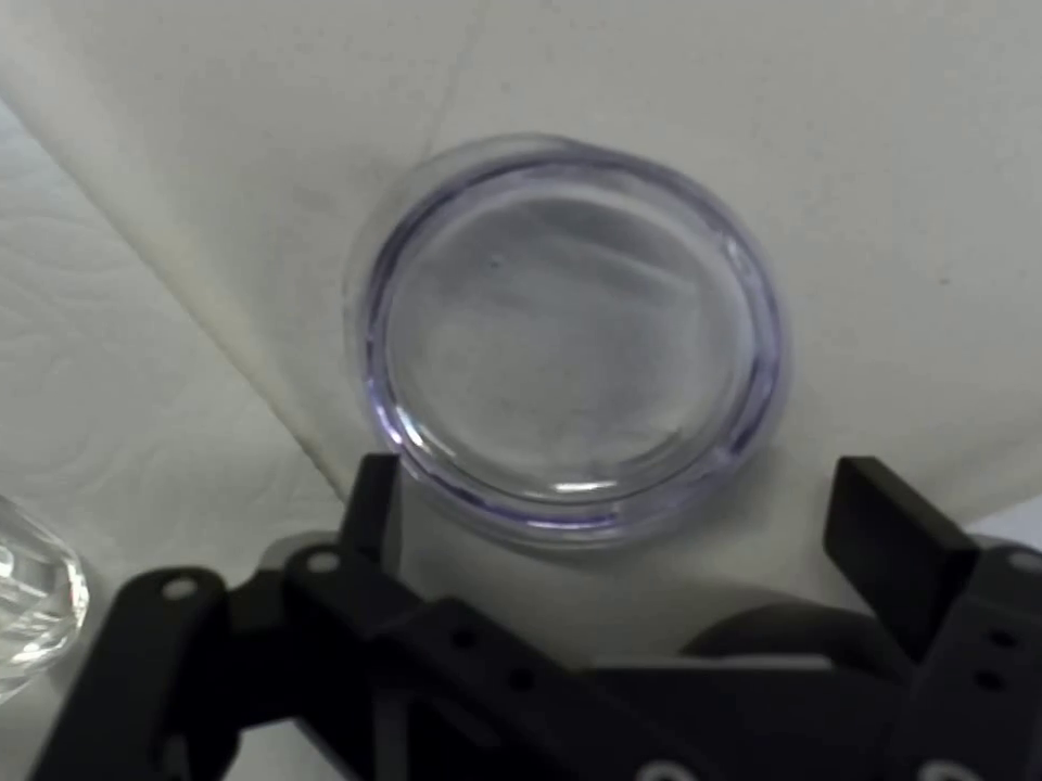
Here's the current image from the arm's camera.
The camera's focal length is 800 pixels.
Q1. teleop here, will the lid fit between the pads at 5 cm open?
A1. no

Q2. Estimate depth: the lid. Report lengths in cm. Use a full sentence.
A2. The distance from the camera to the lid comes out to 15.8 cm.

